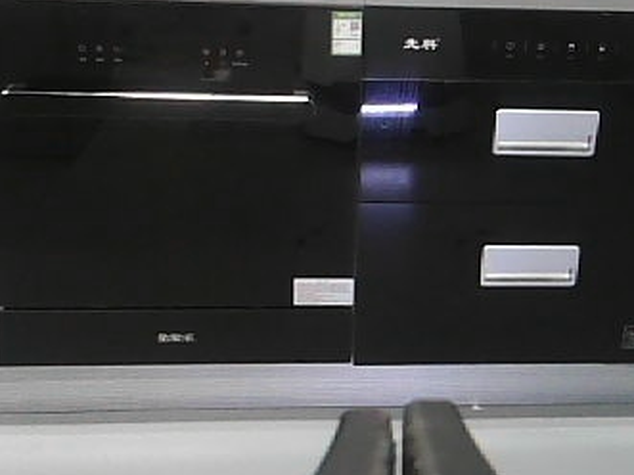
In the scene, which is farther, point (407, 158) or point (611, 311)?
point (611, 311)

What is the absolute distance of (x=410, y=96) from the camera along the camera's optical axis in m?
1.424

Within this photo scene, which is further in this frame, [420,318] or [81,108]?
[420,318]

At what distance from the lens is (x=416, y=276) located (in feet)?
5.113

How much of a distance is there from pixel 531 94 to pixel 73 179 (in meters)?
0.706

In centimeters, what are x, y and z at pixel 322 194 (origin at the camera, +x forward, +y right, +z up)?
(148.9, 0.9, 6.7)

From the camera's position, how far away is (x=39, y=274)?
1540 millimetres

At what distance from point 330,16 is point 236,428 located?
2.377 ft

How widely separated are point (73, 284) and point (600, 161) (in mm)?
860

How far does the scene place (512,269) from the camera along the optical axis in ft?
5.108

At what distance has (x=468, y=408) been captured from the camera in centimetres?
167.4

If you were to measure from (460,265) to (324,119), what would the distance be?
33.8 centimetres

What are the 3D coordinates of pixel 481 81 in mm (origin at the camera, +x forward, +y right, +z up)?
(1415, 249, 236)

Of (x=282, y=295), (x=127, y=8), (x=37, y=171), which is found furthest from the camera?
(x=282, y=295)

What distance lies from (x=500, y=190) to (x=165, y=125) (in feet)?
1.737

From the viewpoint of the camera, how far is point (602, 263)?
1555 mm

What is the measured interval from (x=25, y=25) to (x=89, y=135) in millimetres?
175

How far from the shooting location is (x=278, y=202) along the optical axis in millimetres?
1493

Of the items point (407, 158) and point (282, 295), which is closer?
point (407, 158)

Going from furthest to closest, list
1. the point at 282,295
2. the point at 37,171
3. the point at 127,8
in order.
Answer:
the point at 282,295 → the point at 37,171 → the point at 127,8

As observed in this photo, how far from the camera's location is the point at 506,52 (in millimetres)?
1395

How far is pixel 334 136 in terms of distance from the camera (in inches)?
57.05

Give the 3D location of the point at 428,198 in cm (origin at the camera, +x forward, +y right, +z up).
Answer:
(149.7, 17.7, 6.2)
